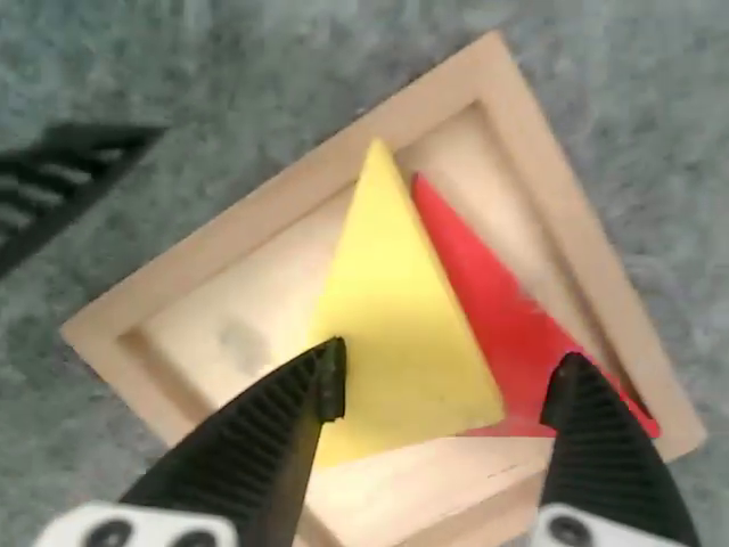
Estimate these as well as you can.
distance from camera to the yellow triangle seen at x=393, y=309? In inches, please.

4.7 inches from the camera.

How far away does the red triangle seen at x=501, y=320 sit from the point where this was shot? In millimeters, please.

125 millimeters or so.

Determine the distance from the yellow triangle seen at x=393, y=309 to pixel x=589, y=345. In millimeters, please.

That's roughly 54 millimeters.

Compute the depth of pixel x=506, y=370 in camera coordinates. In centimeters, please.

Maybe 13.0 centimeters.

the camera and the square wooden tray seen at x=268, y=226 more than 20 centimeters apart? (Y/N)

N

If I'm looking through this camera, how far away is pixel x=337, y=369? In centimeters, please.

Its depth is about 11.6 centimeters.

